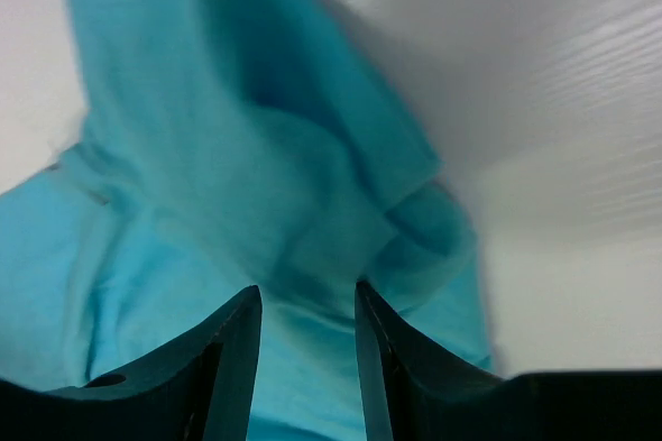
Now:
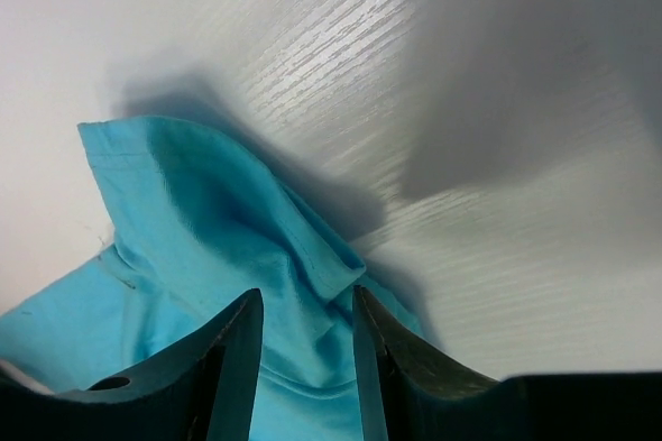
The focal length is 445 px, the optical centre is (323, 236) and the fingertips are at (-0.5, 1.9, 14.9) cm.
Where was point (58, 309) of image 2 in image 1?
out of view
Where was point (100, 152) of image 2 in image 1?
out of view
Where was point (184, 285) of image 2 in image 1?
[186, 193]
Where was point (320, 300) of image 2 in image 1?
[381, 204]
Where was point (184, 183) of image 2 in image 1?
[219, 35]
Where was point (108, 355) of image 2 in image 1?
[42, 307]
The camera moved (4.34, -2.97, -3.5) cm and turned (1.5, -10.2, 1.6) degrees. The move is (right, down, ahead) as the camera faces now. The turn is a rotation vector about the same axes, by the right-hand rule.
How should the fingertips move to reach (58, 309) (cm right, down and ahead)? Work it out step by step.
In image 1: out of view, so can't triangulate
Depth ≈ 31.4 cm
Right of the camera ≈ -18.9 cm
Down from the camera ≈ 5.2 cm
Offset = (right, down, depth) - fingertips = (-18.9, 5.2, 31.4) - (-0.5, 1.9, 14.9) = (-18.4, 3.3, 16.5) cm
If I closed now, would that point be between the fingertips? no
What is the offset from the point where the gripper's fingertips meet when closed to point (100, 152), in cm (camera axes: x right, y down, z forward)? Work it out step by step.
In image 1: out of view, so can't triangulate
Depth ≈ 16.2 cm
Right of the camera = (x - centre x) · depth / focal length = (100 - 323) · 16.2 / 445 = -8.1 cm
Down from the camera = (y - centre y) · depth / focal length = (152 - 236) · 16.2 / 445 = -3.1 cm
Offset = (right, down, depth) - fingertips = (-8.1, -3.1, 16.2) - (-0.5, 1.9, 14.9) = (-7.6, -5.0, 1.3) cm
If I closed now, would that point be between the fingertips? no
